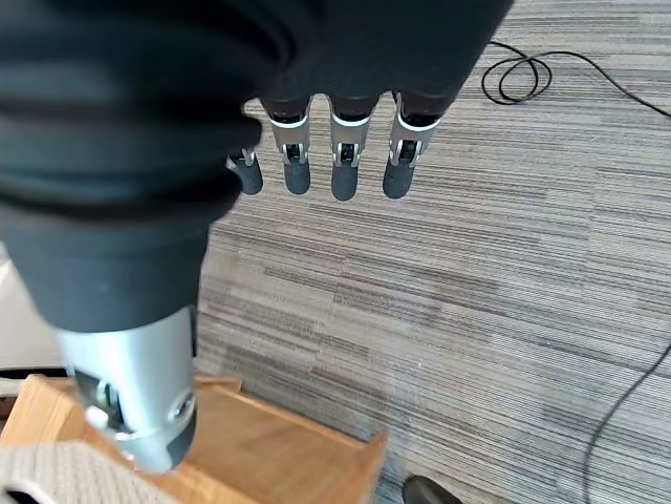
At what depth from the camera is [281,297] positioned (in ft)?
2.514

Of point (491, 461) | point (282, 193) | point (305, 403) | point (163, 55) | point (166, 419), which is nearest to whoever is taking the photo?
point (163, 55)

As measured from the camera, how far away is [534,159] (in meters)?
0.679

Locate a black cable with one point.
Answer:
(524,74)

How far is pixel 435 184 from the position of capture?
0.728 m

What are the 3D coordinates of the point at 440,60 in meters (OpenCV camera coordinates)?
(0.026, -0.044, 0.070)

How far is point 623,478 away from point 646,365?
18.1cm

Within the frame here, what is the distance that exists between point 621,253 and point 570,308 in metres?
0.134

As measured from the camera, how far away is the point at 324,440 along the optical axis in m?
0.556

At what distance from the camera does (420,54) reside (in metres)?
0.067

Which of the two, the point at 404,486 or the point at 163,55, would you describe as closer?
the point at 163,55

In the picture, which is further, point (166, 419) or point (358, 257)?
point (358, 257)

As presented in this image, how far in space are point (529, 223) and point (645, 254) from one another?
0.189 m

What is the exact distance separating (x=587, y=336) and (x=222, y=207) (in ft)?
2.344

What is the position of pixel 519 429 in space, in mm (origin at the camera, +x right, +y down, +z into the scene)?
(339, 275, 564)

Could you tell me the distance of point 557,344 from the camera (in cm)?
58.3

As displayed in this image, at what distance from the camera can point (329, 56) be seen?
6.4cm

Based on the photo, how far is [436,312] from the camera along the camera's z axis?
25.80 inches
